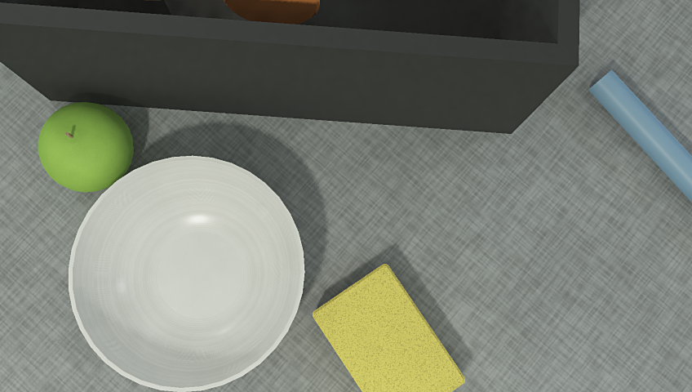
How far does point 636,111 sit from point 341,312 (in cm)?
29.8

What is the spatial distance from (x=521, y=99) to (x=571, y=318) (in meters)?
0.196

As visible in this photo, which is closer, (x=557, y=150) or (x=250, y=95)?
(x=250, y=95)

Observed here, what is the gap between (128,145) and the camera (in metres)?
0.567

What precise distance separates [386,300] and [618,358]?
202 mm

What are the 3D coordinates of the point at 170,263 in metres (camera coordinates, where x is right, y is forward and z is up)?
(-0.145, 0.589, -0.056)

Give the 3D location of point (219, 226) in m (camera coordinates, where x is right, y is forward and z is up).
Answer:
(-0.105, 0.593, -0.026)

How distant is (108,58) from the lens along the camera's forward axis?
497 mm

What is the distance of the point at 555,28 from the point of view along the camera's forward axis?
46.0 cm

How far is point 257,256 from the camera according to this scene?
0.588m

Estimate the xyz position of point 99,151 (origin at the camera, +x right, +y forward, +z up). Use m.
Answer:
(-0.189, 0.545, 0.034)

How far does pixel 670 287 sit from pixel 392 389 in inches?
9.94

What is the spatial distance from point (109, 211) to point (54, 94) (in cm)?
11.9

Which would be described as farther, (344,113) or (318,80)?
(344,113)

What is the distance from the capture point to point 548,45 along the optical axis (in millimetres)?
452

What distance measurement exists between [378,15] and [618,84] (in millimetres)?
214

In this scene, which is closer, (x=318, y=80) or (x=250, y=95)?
(x=318, y=80)

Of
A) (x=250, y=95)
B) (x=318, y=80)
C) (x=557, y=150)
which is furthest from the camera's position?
(x=557, y=150)

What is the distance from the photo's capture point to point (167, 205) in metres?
0.584

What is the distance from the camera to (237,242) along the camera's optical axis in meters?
0.592

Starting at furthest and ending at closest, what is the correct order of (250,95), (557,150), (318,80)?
(557,150), (250,95), (318,80)

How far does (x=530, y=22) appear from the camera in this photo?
527 mm

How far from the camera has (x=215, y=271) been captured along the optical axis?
0.588 metres
